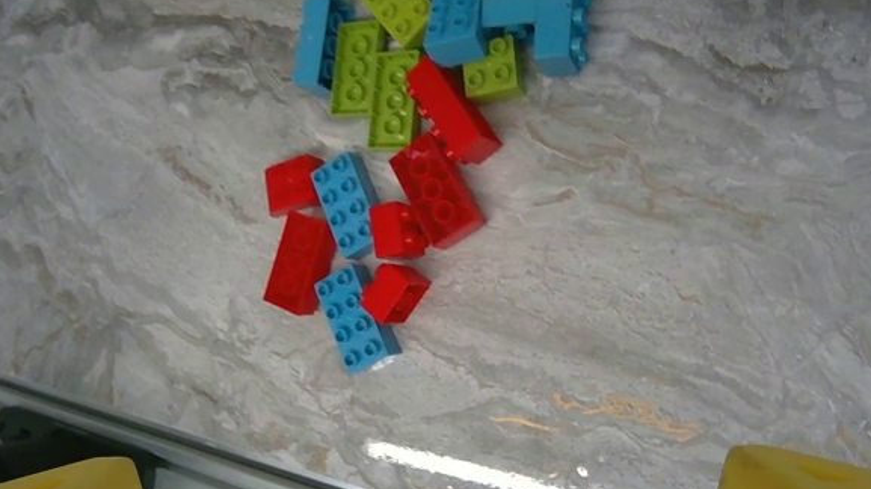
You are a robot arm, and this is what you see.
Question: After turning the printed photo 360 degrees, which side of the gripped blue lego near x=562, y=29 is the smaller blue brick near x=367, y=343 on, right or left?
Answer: Left

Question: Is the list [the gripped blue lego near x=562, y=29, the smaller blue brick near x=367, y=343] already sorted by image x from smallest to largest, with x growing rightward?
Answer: No

